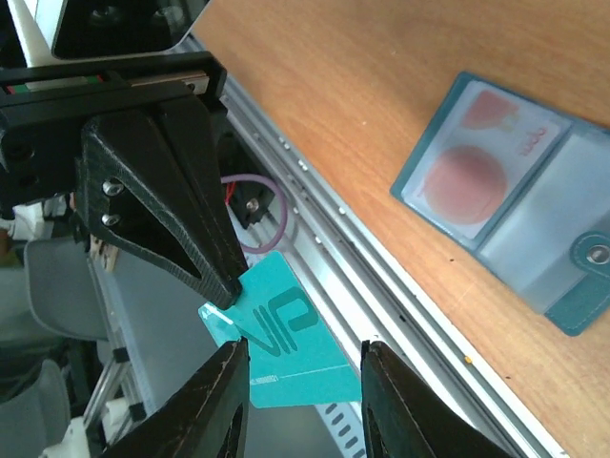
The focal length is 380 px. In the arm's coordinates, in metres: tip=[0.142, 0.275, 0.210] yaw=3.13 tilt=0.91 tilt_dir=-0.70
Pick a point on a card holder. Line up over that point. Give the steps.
Card holder: pixel (505, 172)
Where the gripper would land: (517, 300)
Gap right in the picture: about -0.007 m
Gap up in the picture: about 0.079 m
Picture right, in the arm's axes = (cos(yaw), sin(yaw)) = (cos(3.13), sin(3.13)) = (-1.000, 0.012)
Picture up, in the arm's axes = (-sin(yaw), cos(yaw)) = (-0.012, -1.000)
Move = gap right * picture right + gap up * picture up = -0.007 * (-1.000, 0.012) + 0.079 * (-0.012, -1.000) = (0.006, -0.079) m
Target = tip + move = (0.142, 0.275) + (0.006, -0.079) = (0.148, 0.196) m
Distance to move = sqrt(0.006^2 + (-0.079)^2) = 0.079 m
Lined up before moving (within 0.02 m)? 0.079 >= 0.02, so no
